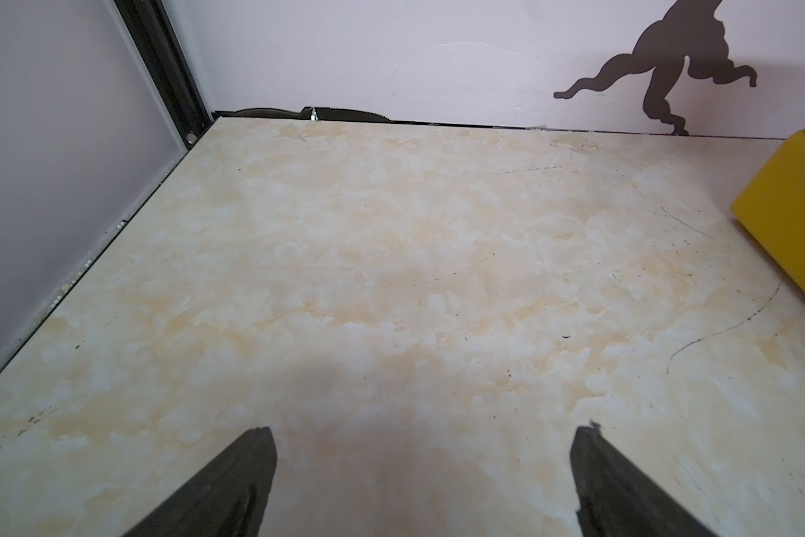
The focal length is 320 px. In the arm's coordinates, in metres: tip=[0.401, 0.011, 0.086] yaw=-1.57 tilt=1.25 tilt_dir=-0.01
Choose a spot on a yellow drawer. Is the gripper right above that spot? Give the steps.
Yellow drawer: pixel (787, 221)
Where the gripper would land: (408, 503)
Error right in the image ≈ 0.284 m
Error up in the image ≈ 0.161 m
Image right, in the arm's axes = (cos(yaw), sin(yaw)) = (cos(-1.57), sin(-1.57)) = (0.001, -1.000)
Image up, in the arm's axes = (-sin(yaw), cos(yaw)) = (1.000, 0.001)
Move = error right × image right + error up × image up = 0.284 × (0.001, -1.000) + 0.161 × (1.000, 0.001) = (0.161, -0.284) m
Target = tip + move = (0.401, 0.011) + (0.161, -0.284) = (0.562, -0.273) m
Length of the move = √(0.161² + (-0.284)²) = 0.326 m
Lined up (within 0.02 m)? 0.326 ≥ 0.02, so no
